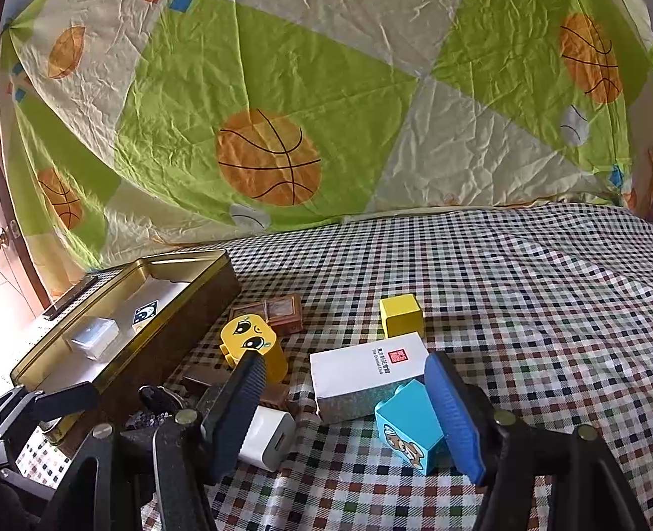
Estimate how far from the lens the spot at pixel (450, 85) is. Answer in cm. Roughly is fine.
34
Ranking the spot at pixel (254, 237) and the spot at pixel (318, 485) by distance from the camera, which comes out farther?
spot at pixel (254, 237)
Identify the one closer to the camera: the spot at pixel (233, 95) or the spot at pixel (373, 41).
spot at pixel (373, 41)
Which is closer: the spot at pixel (450, 313), the spot at pixel (337, 417)?
spot at pixel (337, 417)
